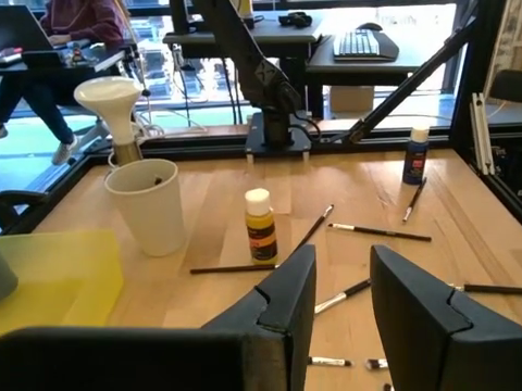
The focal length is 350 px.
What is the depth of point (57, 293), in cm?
41.4
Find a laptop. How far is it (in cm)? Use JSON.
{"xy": [9, 25], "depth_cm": 187.8}
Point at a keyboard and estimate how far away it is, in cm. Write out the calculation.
Position in the image: (362, 45)
Edge pixels: (334, 45), (396, 45)
Span in the image = 396 - 334 = 62 px
Real span: about 20.6 cm
Depth = focal length * real span / span in the image = 350 * 20.6 / 62 = 116.3 cm
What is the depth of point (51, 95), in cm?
217.5
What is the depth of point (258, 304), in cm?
6.7
